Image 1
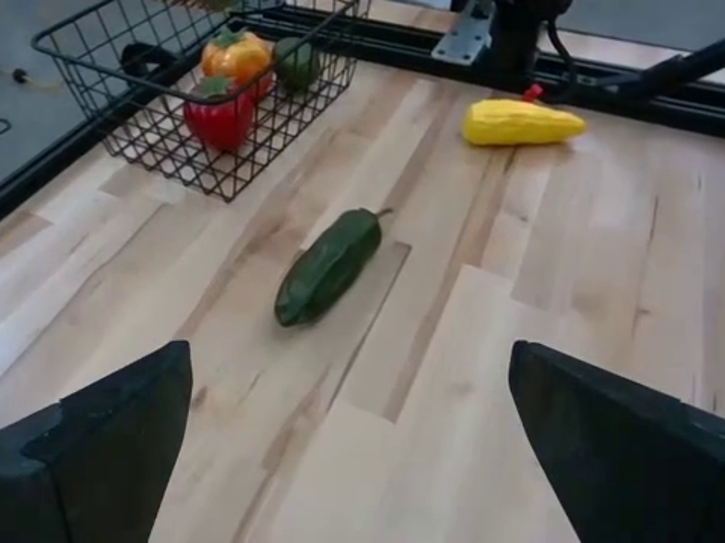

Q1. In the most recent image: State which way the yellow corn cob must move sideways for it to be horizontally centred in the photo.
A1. left

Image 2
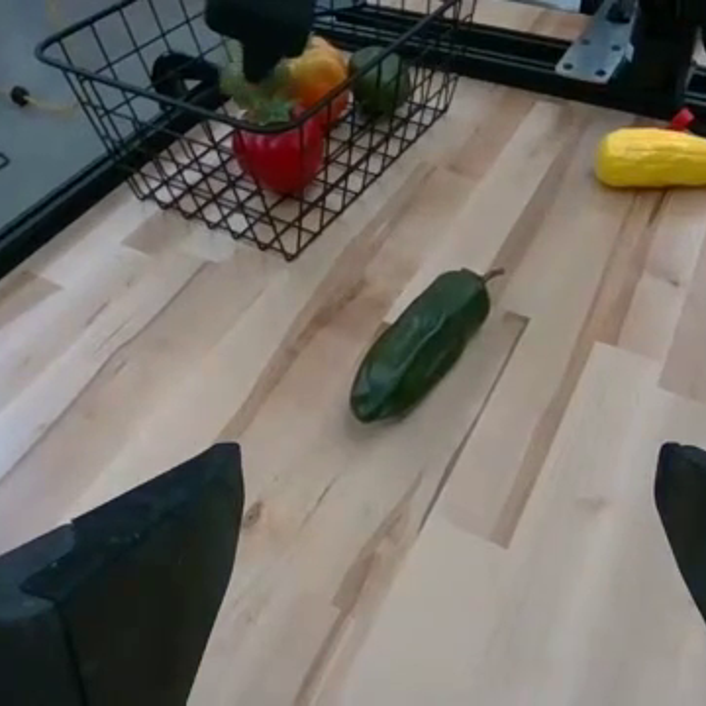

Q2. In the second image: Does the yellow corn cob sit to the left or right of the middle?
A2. right

